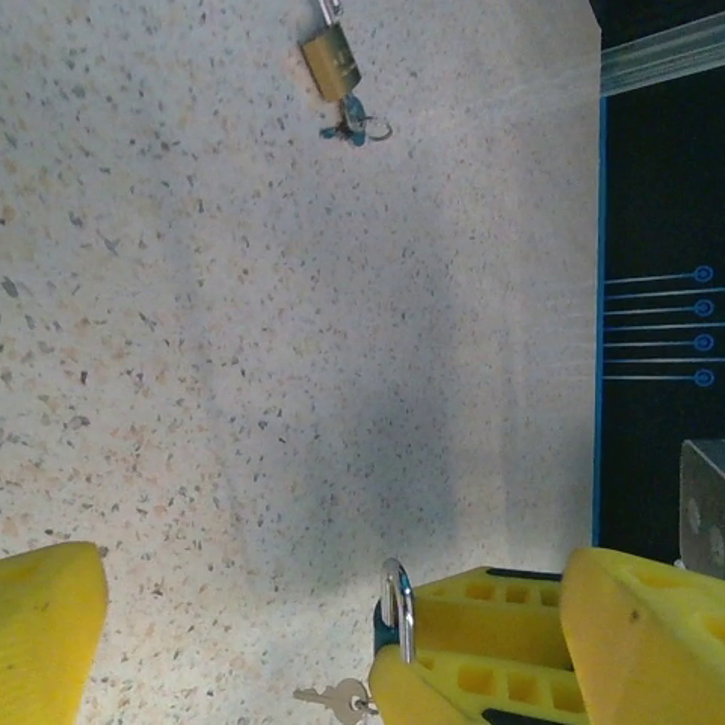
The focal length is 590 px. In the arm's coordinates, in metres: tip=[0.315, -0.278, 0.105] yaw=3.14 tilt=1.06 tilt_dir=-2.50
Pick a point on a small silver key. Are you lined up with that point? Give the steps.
Small silver key: pixel (348, 701)
Spot straight below the gripper: (36, 513)
Offset right in the image ≈ 0.103 m
Offset up in the image ≈ -0.079 m
Image right, in the arm's axes = (cos(yaw), sin(yaw)) = (cos(3.14), sin(3.14)) = (-1.000, 0.002)
Image up, in the arm's axes = (-sin(yaw), cos(yaw)) = (-0.002, -1.000)
Move = offset right × image right + offset up × image up = 0.103 × (-1.000, 0.002) + (-0.079) × (-0.002, -1.000) = (-0.103, 0.079) m
Target = tip + move = (0.315, -0.278) + (-0.103, 0.079) = (0.212, -0.199) m
Distance to move = √((-0.103)² + 0.079²) = 0.130 m
Lined up (within 0.02 m)? 0.130 ≥ 0.02, so no
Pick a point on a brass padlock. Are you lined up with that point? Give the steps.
Brass padlock: pixel (334, 71)
Spot straight below the gripper: (36, 513)
Offset right in the image ≈ 0.108 m
Offset up in the image ≈ 0.161 m
Image right, in the arm's axes = (cos(yaw), sin(yaw)) = (cos(3.14), sin(3.14)) = (-1.000, 0.002)
Image up, in the arm's axes = (-sin(yaw), cos(yaw)) = (-0.002, -1.000)
Move = offset right × image right + offset up × image up = 0.108 × (-1.000, 0.002) + 0.161 × (-0.002, -1.000) = (-0.108, -0.161) m
Target = tip + move = (0.315, -0.278) + (-0.108, -0.161) = (0.207, -0.439) m
Distance to move = √((-0.108)² + (-0.161)²) = 0.194 m
Lined up (within 0.02 m)? 0.194 ≥ 0.02, so no
